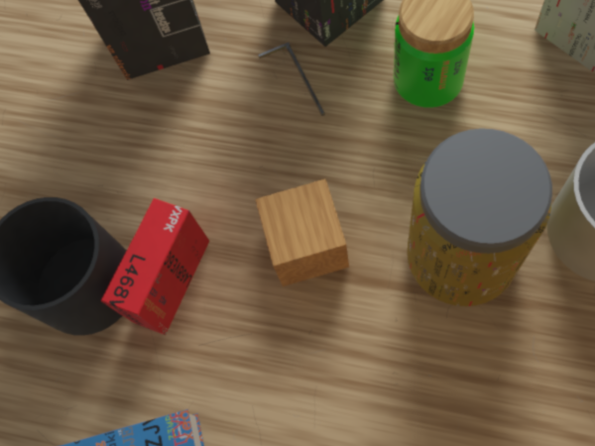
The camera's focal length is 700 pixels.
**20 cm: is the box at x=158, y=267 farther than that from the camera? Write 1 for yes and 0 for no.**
1

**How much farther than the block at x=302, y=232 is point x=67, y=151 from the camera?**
11 cm

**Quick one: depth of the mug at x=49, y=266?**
58 cm

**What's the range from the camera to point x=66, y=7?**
67 cm

